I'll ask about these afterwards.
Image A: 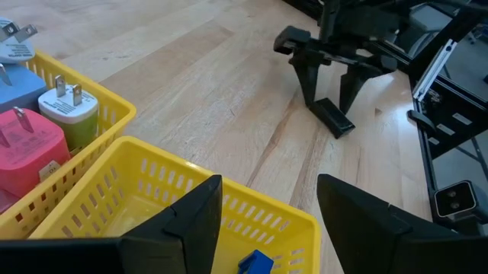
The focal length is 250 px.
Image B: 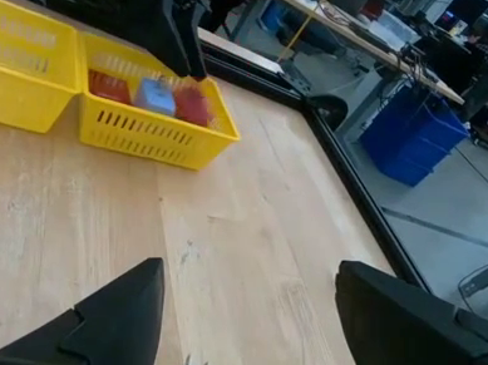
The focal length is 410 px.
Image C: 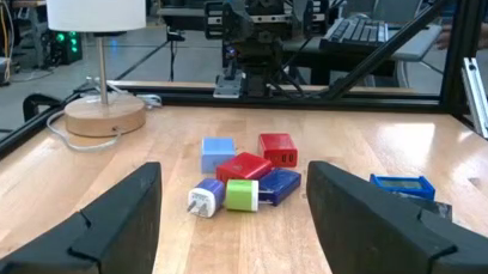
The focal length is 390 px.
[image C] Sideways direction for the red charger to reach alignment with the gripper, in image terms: left.
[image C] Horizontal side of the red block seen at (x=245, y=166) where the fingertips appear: left
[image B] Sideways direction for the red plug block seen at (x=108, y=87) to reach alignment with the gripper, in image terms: right.
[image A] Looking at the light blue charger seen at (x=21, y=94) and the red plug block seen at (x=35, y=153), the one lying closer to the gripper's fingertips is the red plug block.
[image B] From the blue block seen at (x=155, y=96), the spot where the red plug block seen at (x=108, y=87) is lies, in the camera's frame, 5 cm left, 2 cm up and 4 cm forward.
